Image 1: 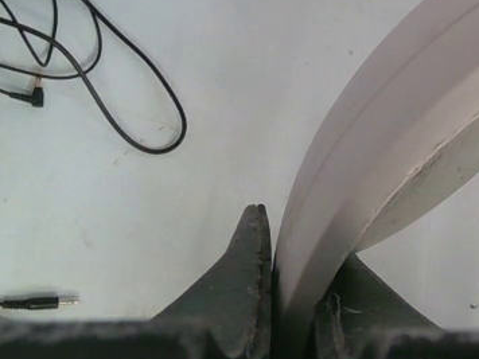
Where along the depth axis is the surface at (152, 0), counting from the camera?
0.479 m
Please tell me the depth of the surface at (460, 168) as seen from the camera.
0.146 m
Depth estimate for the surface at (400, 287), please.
0.551 m
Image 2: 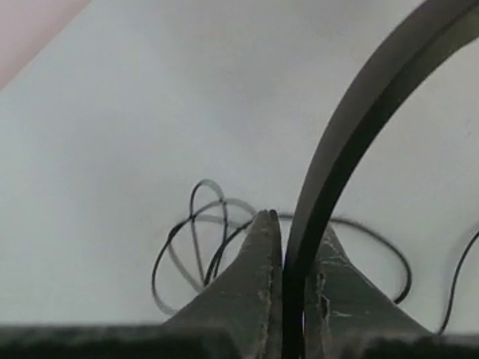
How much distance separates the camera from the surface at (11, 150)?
0.649 m
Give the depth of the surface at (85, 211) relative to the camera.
0.574 m
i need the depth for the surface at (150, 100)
0.577 m
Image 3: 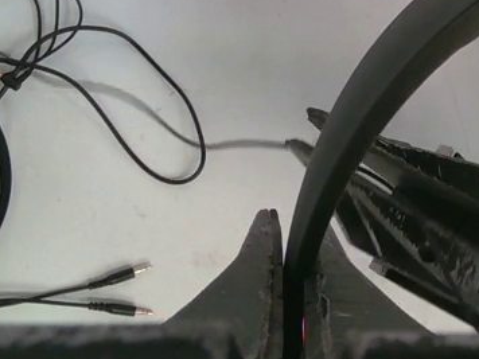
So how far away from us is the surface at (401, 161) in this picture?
0.267 m
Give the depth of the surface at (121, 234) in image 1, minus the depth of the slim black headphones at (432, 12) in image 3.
0.350 m
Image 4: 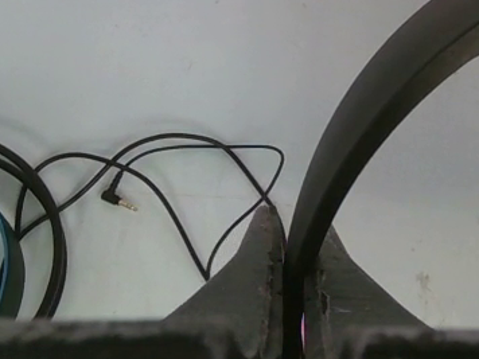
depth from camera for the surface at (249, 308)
0.085 m
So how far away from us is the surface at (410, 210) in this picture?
0.447 m
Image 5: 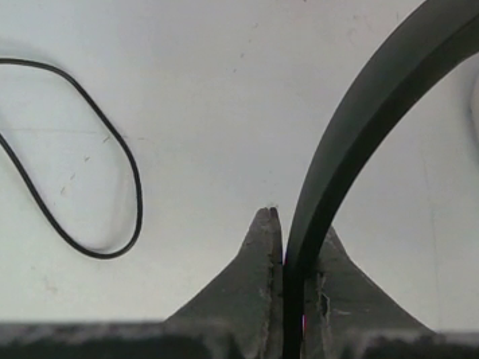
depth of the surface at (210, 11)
0.460 m
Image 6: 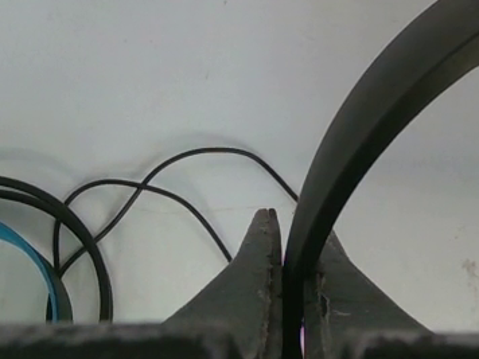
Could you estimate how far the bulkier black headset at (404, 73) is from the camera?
0.087 m
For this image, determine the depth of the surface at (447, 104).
0.453 m
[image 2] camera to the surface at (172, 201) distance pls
0.530 m
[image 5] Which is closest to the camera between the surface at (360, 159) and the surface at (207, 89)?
The surface at (360, 159)
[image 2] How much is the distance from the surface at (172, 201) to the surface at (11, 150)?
0.225 m
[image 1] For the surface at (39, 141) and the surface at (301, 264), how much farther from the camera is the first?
0.338 m
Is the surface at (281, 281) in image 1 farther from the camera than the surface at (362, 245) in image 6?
No
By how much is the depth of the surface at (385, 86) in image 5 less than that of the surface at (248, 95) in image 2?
0.437 m
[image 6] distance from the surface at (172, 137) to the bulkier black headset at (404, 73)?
0.361 m
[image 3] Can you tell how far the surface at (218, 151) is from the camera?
0.498 m
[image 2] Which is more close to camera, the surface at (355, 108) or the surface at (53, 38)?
The surface at (355, 108)
